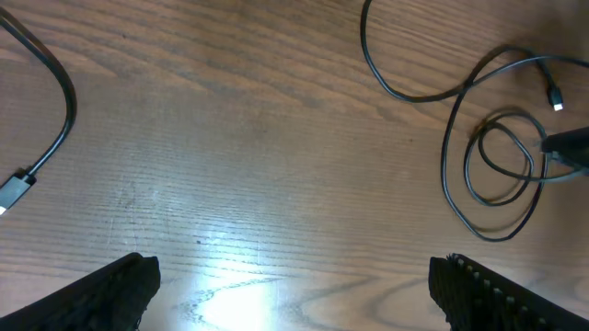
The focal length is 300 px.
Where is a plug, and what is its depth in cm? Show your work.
Location: (555, 96)
Endpoints: (552, 86), (558, 111)
Size in pixels = sqrt((558 - 552)^2 + (111 - 86)^2) = 26 px
Actual size ≈ 3.1 cm
Depth = focal length * actual size / size in pixels = 300 * 3.1 / 26 = 35.8 cm
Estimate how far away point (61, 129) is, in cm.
23.9
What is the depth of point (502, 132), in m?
0.353
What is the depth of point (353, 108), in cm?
29.9
